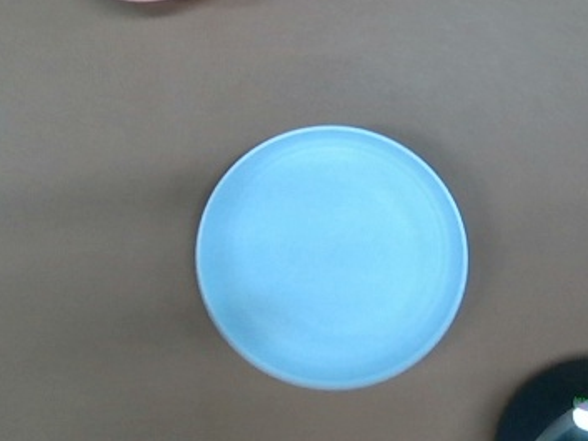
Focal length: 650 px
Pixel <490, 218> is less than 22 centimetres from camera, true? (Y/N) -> N
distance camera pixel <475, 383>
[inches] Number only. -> 19.6
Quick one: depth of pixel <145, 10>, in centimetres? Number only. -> 48.1
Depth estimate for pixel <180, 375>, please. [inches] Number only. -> 20.4
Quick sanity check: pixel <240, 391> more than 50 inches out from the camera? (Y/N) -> N
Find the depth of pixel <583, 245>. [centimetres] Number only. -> 47.2
